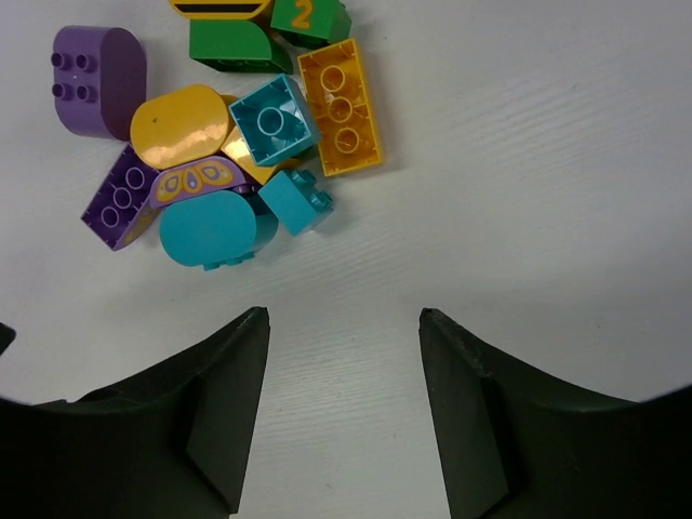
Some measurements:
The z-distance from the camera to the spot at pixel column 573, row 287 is 227 mm.
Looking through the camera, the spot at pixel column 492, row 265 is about 235 mm away.
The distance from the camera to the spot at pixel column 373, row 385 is 266 mm.
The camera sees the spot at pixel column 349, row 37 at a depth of 231 mm.
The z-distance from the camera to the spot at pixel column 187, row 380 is 84 mm.
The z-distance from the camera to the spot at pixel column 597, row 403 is 64 mm.
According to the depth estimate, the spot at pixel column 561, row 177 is 218 mm from the camera.
